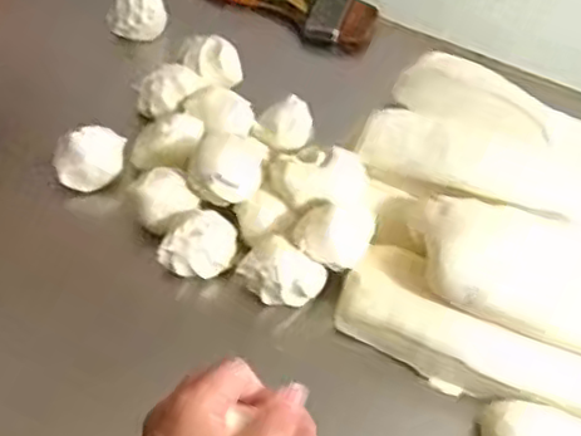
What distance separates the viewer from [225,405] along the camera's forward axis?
446 millimetres

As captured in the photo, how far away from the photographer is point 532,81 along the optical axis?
868 mm

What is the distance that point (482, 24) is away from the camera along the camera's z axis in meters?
1.10

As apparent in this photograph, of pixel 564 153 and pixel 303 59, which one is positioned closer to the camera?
pixel 564 153

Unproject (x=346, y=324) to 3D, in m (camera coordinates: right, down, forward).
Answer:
(0.044, 0.084, 0.615)

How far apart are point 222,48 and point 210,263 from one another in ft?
0.80

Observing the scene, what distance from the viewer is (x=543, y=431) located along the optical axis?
2.006ft

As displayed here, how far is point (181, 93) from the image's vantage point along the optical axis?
2.423 ft

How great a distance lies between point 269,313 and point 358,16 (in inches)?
15.00

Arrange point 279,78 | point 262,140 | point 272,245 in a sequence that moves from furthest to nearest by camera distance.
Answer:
point 279,78 → point 262,140 → point 272,245

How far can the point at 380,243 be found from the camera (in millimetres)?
629

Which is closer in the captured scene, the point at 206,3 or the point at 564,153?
the point at 564,153

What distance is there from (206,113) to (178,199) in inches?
4.07

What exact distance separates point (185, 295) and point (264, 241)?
8.3 centimetres

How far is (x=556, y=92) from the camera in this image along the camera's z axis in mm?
861

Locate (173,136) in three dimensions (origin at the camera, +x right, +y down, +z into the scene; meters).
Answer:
(-0.103, -0.072, 0.686)

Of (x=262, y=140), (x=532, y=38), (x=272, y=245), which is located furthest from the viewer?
(x=532, y=38)

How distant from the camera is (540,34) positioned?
1083 millimetres

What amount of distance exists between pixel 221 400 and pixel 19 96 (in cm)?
56.4

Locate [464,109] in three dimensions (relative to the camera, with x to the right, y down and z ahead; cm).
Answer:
(16.5, -10.2, 75.7)

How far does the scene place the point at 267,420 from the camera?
0.45 meters

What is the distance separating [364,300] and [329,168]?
11.6 centimetres

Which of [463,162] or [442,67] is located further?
[442,67]
